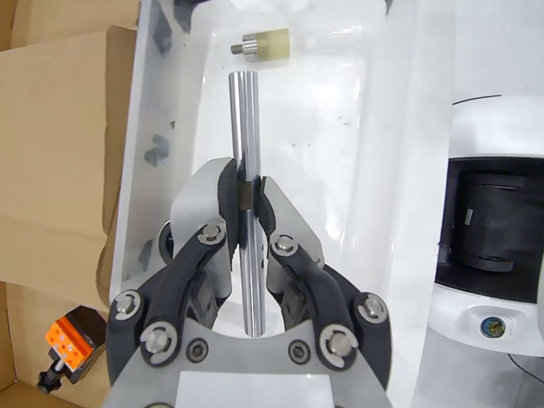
Question: Now find how far the polished steel rod seen at (245, 123) is from the small cream-and-metal cylinder seen at (265, 45).
Answer: 0.156 m.

Question: Give the true size of the small cream-and-metal cylinder along its longest axis.
Answer: 0.060 m.

